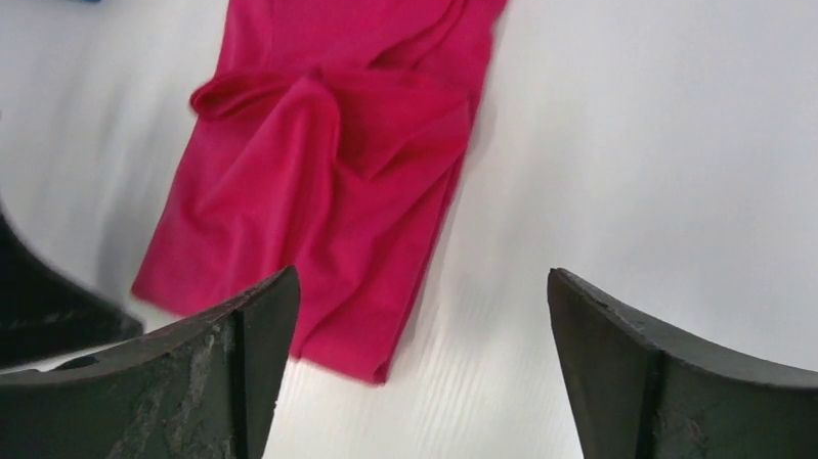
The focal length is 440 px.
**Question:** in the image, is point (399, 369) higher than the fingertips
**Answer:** no

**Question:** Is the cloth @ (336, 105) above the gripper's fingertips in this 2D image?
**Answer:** yes

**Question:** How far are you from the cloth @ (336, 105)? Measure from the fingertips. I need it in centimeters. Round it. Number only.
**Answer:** 16

